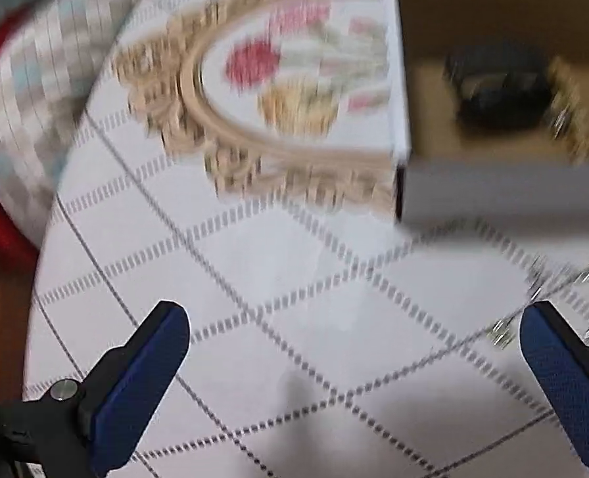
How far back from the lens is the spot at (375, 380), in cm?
The range from the camera to the spot at (375, 380) is 19.1 centimetres.
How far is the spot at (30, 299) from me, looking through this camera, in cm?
The distance from the camera to the spot at (30, 299) is 78.4 centimetres.
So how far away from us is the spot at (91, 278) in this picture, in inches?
Seen from the camera, the spot at (91, 278) lies at a depth of 9.6 inches.
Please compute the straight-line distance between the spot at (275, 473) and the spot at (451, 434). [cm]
Going straight from the spot at (275, 473) to the spot at (451, 434) covers 9.1 centimetres.
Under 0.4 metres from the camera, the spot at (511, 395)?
yep
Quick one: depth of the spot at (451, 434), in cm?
Relative to the camera, the spot at (451, 434) sits at a depth of 17.4 centimetres.
